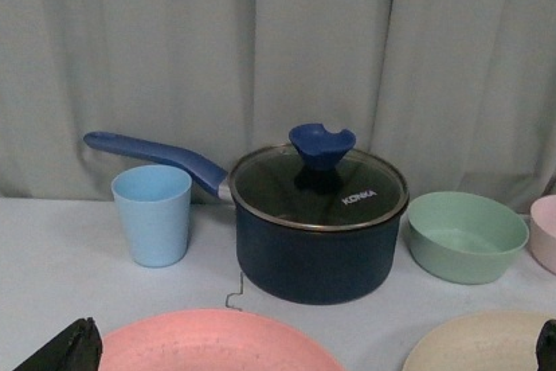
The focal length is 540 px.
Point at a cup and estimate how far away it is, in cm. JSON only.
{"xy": [153, 203], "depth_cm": 49.4}
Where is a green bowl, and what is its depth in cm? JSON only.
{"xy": [466, 237], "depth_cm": 59.8}
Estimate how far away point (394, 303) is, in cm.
50.9
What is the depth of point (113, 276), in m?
0.535
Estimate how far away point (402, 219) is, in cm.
61.8
